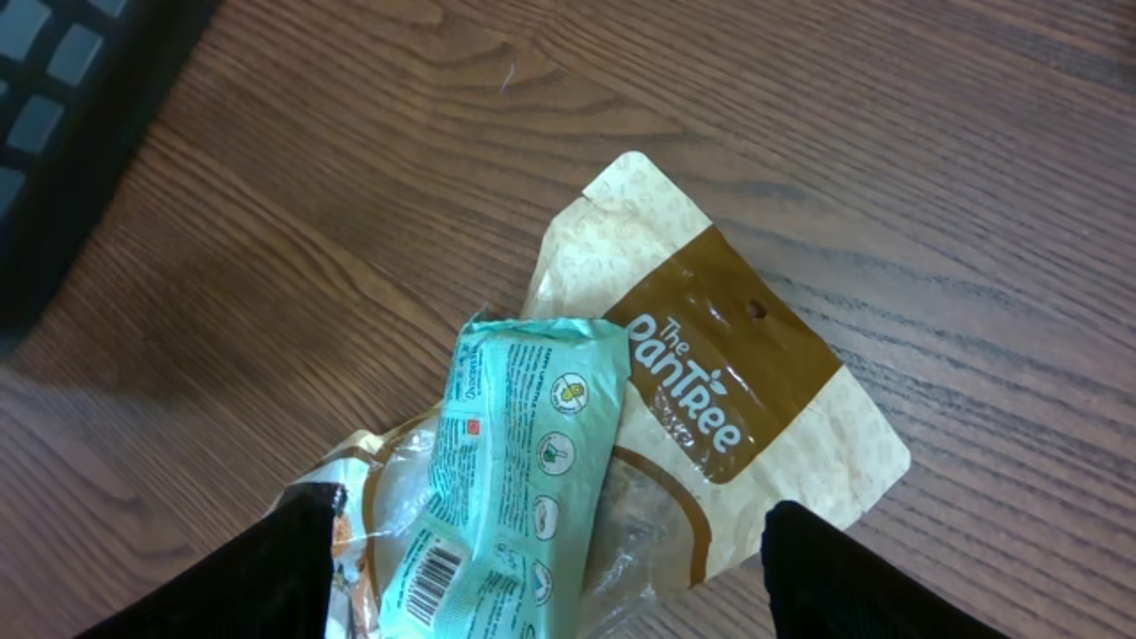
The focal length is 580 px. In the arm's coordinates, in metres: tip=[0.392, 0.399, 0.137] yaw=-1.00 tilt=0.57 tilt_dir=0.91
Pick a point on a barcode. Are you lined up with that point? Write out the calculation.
Barcode: pixel (439, 567)
Spot straight below the gripper: (625, 456)
Error right in the image ≈ -0.065 m
Error up in the image ≈ -0.040 m
Image right, in the arm's axes = (cos(yaw), sin(yaw)) = (cos(-1.00), sin(-1.00)) = (0.540, -0.841)
Image up, in the arm's axes = (-sin(yaw), cos(yaw)) = (0.841, 0.540)
Move = error right × image right + error up × image up = -0.065 × (0.540, -0.841) + (-0.040) × (0.841, 0.540) = (-0.069, 0.033) m
Target = tip + move = (0.392, 0.399) + (-0.069, 0.033) = (0.323, 0.432) m
Distance to move = √((-0.069)² + 0.033²) = 0.076 m
Lined up (within 0.02 m)? 0.076 ≥ 0.02, so no
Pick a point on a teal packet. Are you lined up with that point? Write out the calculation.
Teal packet: pixel (487, 583)
Spot straight below the gripper: (625, 456)
Error right in the image ≈ -0.043 m
Error up in the image ≈ -0.040 m
Image right, in the arm's axes = (cos(yaw), sin(yaw)) = (cos(-1.00), sin(-1.00)) = (0.540, -0.841)
Image up, in the arm's axes = (-sin(yaw), cos(yaw)) = (0.841, 0.540)
Move = error right × image right + error up × image up = -0.043 × (0.540, -0.841) + (-0.040) × (0.841, 0.540) = (-0.057, 0.015) m
Target = tip + move = (0.392, 0.399) + (-0.057, 0.015) = (0.335, 0.414) m
Distance to move = √((-0.057)² + 0.015²) = 0.059 m
Lined up (within 0.02 m)? 0.059 ≥ 0.02, so no
